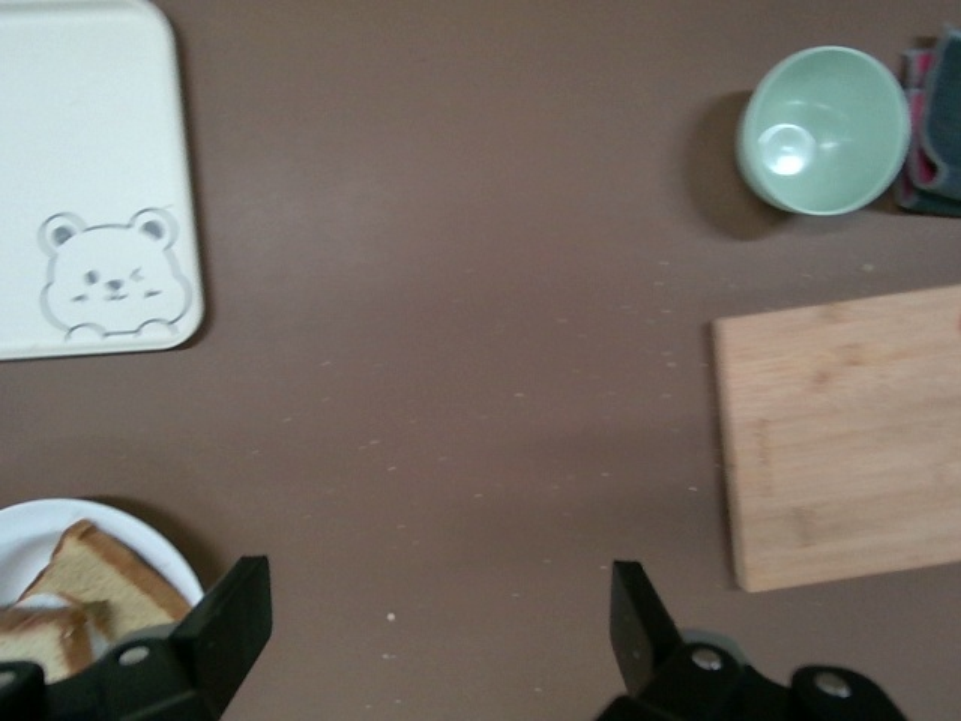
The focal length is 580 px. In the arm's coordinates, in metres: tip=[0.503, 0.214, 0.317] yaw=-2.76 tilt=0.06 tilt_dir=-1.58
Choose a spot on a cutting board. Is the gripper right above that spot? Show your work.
Cutting board: pixel (838, 391)
Spot straight below the gripper: (459, 410)
Error right in the picture ≈ 0.317 m
Error up in the picture ≈ 0.014 m
Picture right, in the arm's axes = (cos(yaw), sin(yaw)) = (cos(-2.76), sin(-2.76)) = (-0.928, -0.372)
Picture up, in the arm's axes = (-sin(yaw), cos(yaw)) = (0.372, -0.928)
Move = error right * picture right + error up * picture up = 0.317 * (-0.928, -0.372) + 0.014 * (0.372, -0.928) = (-0.289, -0.131) m
Goal = tip + move = (0.503, 0.214) + (-0.289, -0.131) = (0.214, 0.083) m
Length of the move = sqrt((-0.289)^2 + (-0.131)^2) = 0.317 m
Lined up (within 0.02 m)? 0.317 >= 0.02, so no
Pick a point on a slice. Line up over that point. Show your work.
Slice: pixel (92, 567)
Spot straight below the gripper: (459, 410)
Error right in the picture ≈ -0.288 m
Error up in the picture ≈ -0.114 m
Picture right, in the arm's axes = (cos(yaw), sin(yaw)) = (cos(-2.76), sin(-2.76)) = (-0.928, -0.372)
Picture up, in the arm's axes = (-sin(yaw), cos(yaw)) = (0.372, -0.928)
Move = error right * picture right + error up * picture up = -0.288 * (-0.928, -0.372) + (-0.114) * (0.372, -0.928) = (0.225, 0.213) m
Goal = tip + move = (0.503, 0.214) + (0.225, 0.213) = (0.728, 0.427) m
Length of the move = sqrt(0.225^2 + 0.213^2) = 0.310 m
Lined up to begin with (within 0.02 m)? 0.310 >= 0.02, so no
